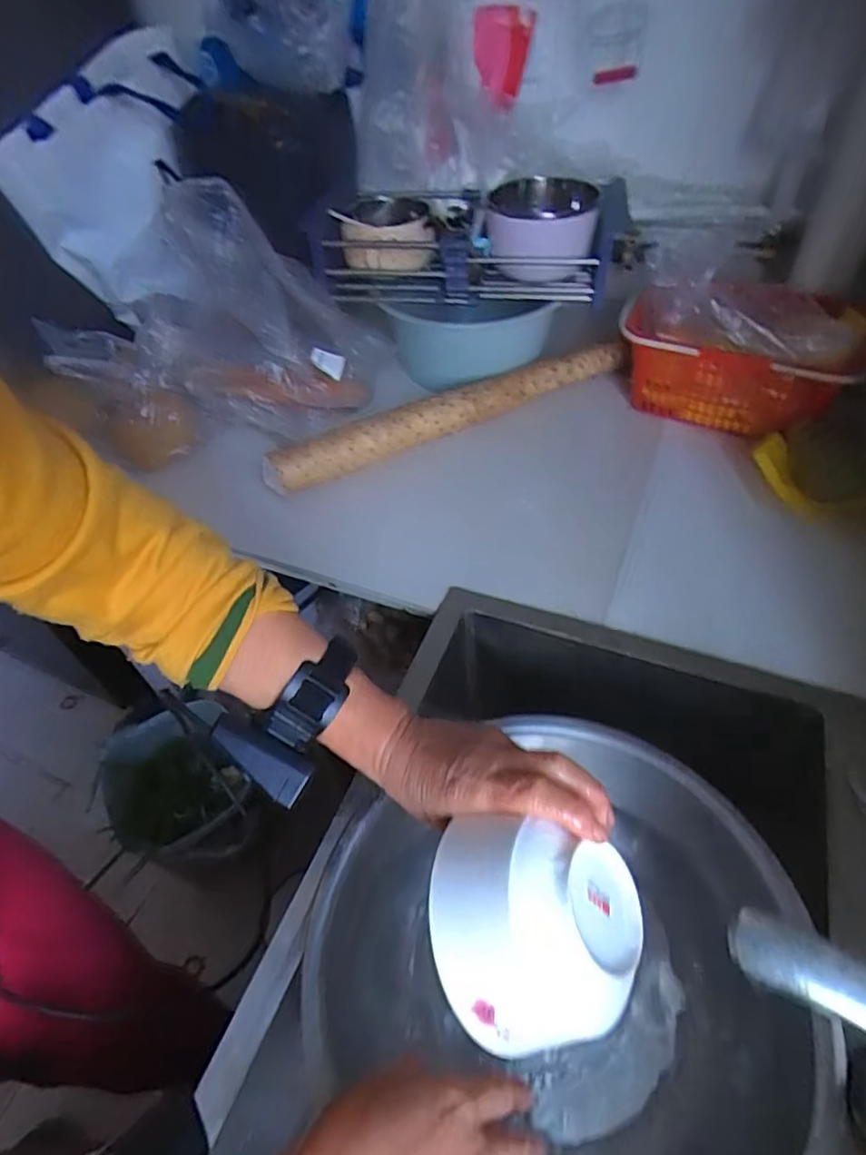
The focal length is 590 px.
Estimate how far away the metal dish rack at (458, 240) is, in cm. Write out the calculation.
Edge pixels: (318, 259), (631, 240)
Actual span ≈ 40.2 cm
Apparent span = √((631 − 318)² + (259 − 240)²) = 314 px
Distance from the camera = focal length × actual span ÷ apparent span = 590 × 40.2 ÷ 314 = 75.5 cm
